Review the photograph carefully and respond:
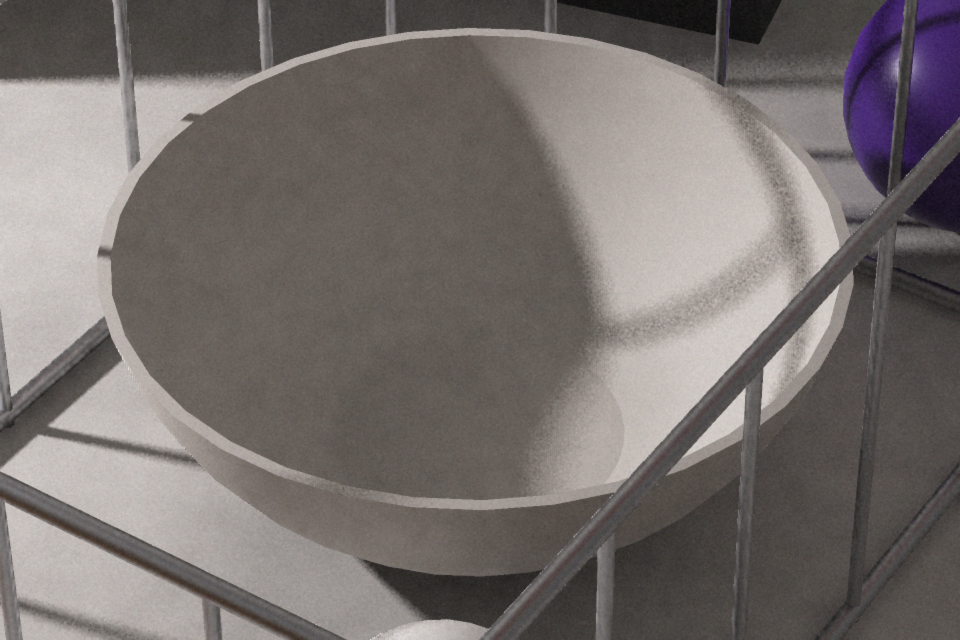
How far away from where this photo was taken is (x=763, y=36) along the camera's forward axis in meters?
0.933

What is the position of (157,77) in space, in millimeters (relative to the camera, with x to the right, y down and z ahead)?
(-87, -65, 920)

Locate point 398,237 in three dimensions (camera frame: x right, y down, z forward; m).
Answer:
(-0.020, -0.020, 0.840)

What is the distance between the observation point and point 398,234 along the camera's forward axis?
2.757ft

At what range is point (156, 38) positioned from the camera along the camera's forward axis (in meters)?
0.934

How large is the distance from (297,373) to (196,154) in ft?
0.189

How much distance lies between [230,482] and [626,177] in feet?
0.491

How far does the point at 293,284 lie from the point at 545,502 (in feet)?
0.463

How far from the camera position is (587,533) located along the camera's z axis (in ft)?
2.018

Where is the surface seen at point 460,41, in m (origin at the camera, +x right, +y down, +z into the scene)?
(-0.005, -0.068, 0.833)

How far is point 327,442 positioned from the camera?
0.803 meters

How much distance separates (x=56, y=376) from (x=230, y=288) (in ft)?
0.156

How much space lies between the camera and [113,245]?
2.535 ft

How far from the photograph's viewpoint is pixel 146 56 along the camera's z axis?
36.51 inches

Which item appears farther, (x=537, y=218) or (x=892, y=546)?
(x=537, y=218)

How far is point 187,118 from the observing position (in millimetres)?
808

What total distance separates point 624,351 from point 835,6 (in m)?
0.164

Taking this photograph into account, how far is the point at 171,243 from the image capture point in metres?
0.802

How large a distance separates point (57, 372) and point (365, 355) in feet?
0.243

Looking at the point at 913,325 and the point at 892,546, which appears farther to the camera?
the point at 913,325
